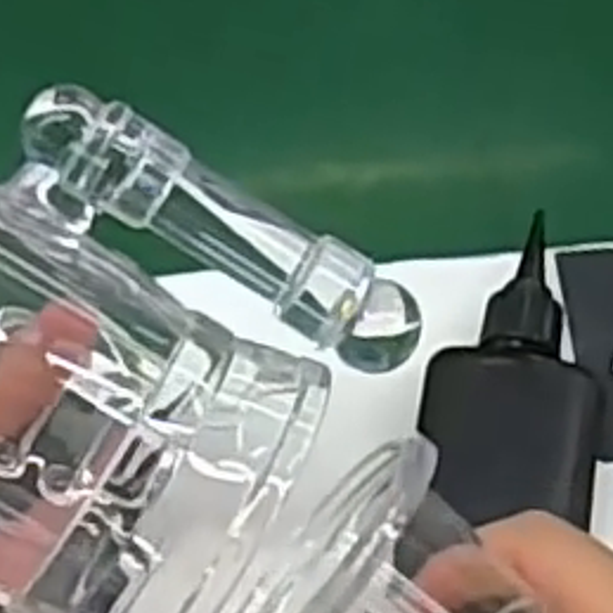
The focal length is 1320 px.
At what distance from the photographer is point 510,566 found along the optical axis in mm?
312

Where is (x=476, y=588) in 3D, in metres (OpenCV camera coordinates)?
(0.041, 0.067, 0.319)

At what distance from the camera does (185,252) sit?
304 mm

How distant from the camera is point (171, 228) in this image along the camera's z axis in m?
0.303

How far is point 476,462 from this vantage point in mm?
402

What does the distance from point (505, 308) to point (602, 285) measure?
4.2 centimetres

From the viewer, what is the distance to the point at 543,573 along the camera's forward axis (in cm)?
30.7

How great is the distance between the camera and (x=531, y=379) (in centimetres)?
41.4

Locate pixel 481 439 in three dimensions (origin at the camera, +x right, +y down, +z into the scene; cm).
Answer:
(5.4, 4.0, 40.6)

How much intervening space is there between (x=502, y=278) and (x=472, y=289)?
0.012 m

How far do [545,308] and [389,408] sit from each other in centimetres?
6.4

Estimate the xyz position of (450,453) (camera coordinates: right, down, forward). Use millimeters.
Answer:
(44, 44, 403)

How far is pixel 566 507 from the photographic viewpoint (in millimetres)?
398

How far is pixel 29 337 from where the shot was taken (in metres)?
0.329

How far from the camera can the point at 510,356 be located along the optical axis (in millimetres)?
419
